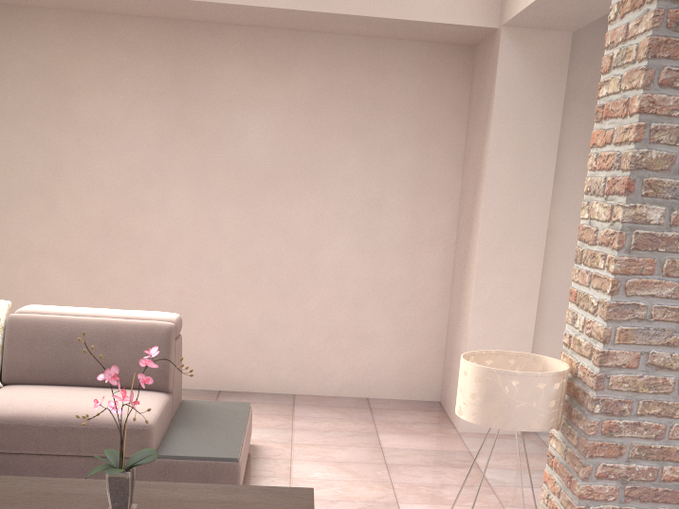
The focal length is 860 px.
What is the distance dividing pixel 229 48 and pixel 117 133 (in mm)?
853

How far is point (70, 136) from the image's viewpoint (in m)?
5.65

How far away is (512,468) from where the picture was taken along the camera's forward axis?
14.6 feet

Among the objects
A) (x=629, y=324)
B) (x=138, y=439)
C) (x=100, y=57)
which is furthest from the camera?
(x=100, y=57)

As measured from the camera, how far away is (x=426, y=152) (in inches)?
226

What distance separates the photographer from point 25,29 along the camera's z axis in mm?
5595

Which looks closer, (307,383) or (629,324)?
(629,324)

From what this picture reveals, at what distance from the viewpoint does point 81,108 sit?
18.5ft

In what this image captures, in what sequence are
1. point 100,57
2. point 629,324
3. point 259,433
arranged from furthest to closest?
point 100,57 → point 259,433 → point 629,324

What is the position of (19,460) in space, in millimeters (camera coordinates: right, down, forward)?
(-1359, 857, 3593)

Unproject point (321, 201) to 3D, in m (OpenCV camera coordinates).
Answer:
(-0.11, -0.32, 5.74)

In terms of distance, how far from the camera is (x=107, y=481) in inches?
103

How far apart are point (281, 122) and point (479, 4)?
1.39 m

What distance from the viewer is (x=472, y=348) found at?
5.08 meters

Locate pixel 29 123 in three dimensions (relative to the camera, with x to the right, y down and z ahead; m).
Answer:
(-1.87, -0.75, 5.63)

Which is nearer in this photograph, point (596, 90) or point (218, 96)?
point (596, 90)

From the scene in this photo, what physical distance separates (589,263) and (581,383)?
0.41 meters

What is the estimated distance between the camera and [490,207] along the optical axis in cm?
502

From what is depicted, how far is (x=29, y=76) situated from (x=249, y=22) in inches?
53.6

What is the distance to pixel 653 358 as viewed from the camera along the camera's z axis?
2816 mm

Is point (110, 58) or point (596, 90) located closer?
point (596, 90)

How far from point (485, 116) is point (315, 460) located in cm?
219

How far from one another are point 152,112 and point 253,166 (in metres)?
0.68
